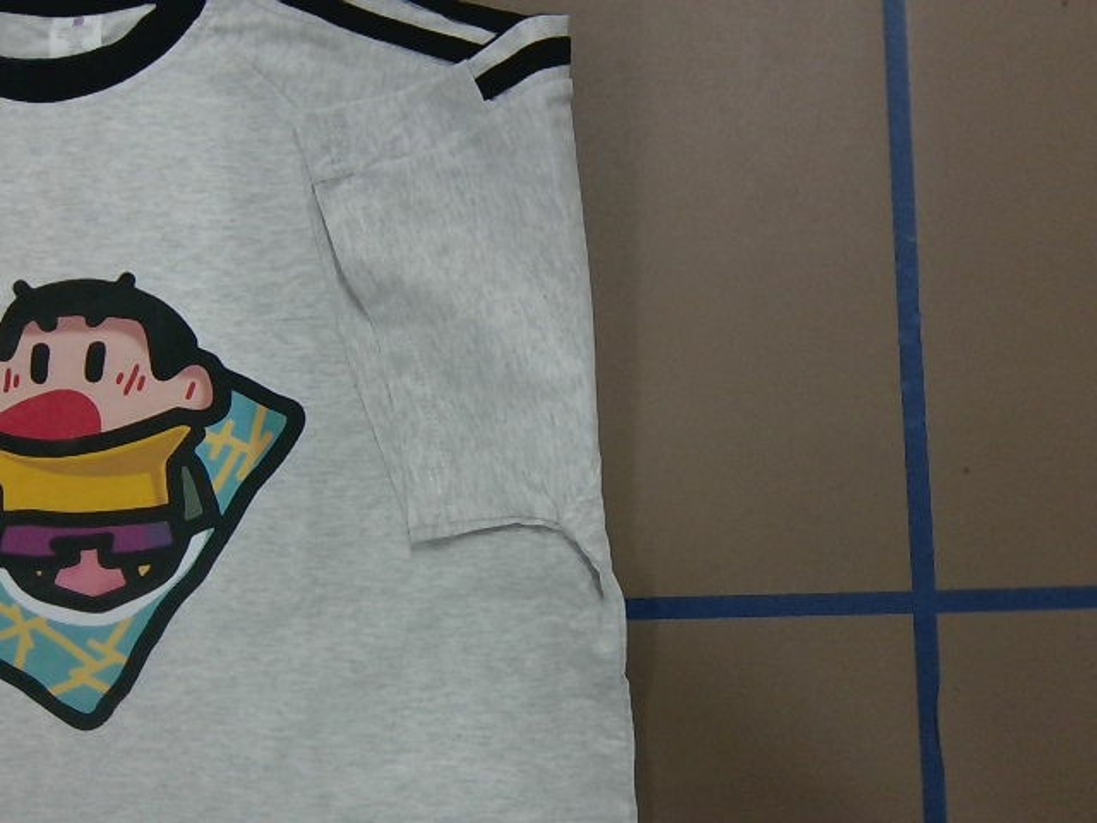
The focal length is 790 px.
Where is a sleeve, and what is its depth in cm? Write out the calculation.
Position in the image: (458, 244)
Edge pixels: (359, 333), (591, 311)
Size in pixels = √((591 - 359)² + (333 - 311)²) = 233 px
Actual size ≈ 10.9 cm
Distance from the camera = focal length · actual size / size in pixels = 790 · 10.9 / 233 = 37.0 cm
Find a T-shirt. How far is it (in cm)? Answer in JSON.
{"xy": [311, 590], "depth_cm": 36.5}
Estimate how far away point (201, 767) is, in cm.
36.5
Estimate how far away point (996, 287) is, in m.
0.35
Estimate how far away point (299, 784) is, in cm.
36.1
